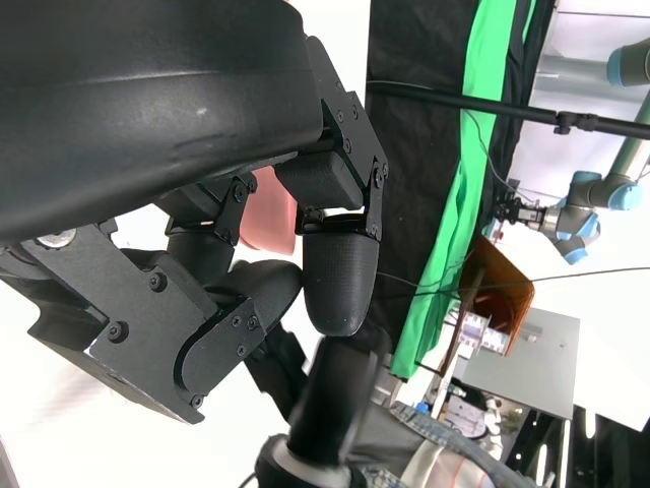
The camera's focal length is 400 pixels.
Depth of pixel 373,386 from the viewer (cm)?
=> The depth at pixel 373,386 is 21.8 cm.
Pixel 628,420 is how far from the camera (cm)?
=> From the viewpoint of this photo, pixel 628,420 is 186.3 cm away.
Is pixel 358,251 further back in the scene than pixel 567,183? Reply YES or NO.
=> NO
